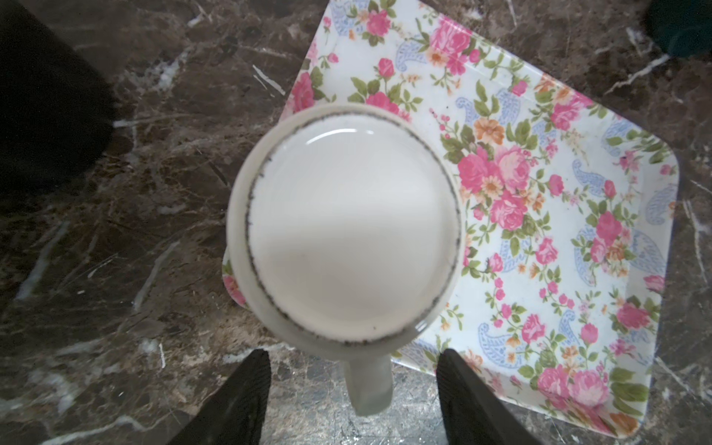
**How far does the spot at pixel column 340, row 17 lie from the point of view of this shot in m?**
0.168

**Given 0.09 metres, is the floral rectangular tray @ column 559, row 230 nearer the camera than that?**
No

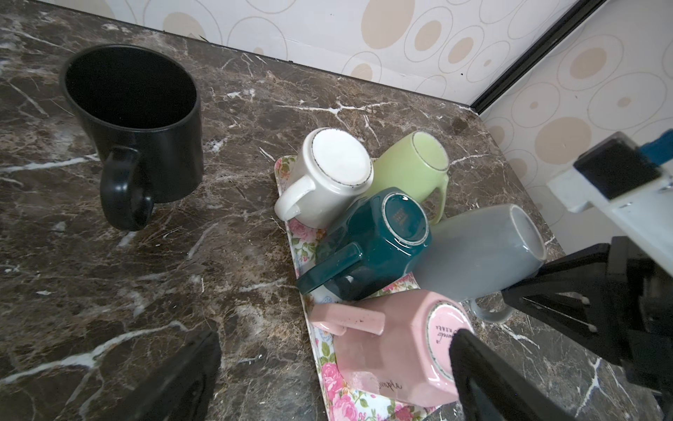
**How far does the spot at pixel column 82, row 220 lie from the point of view of this shot in m?**
0.202

**Given 0.5 metres, is the black mug @ column 138, row 120 nearer the camera than that?**
Yes

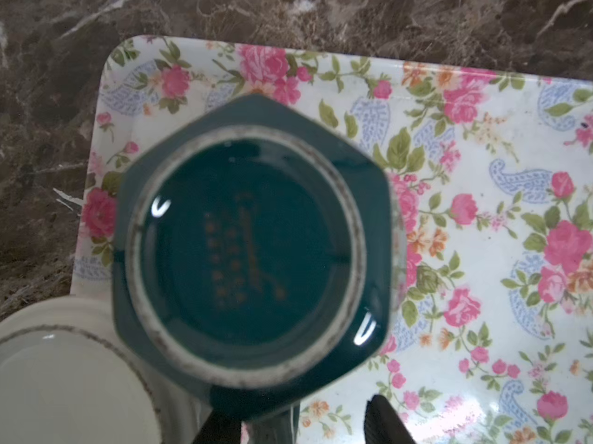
**How far does the spot at pixel column 156, row 385 lie from the point of view of this shot in m?**
0.092

**Given 0.21 metres, is the floral tray @ column 502, row 369 nearer the camera than that?**
Yes

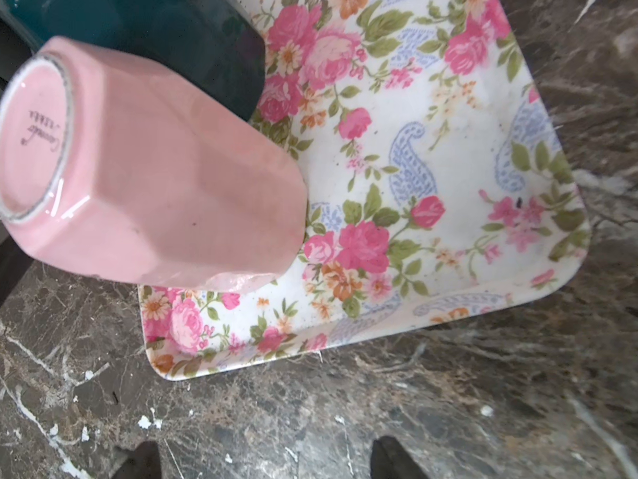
**How far does the pink mug @ column 147, row 174 lie from the point of view of this shot in m?**
0.100

**Given 0.34 metres, is the floral tray @ column 446, row 162 nearer the camera than that?**
Yes

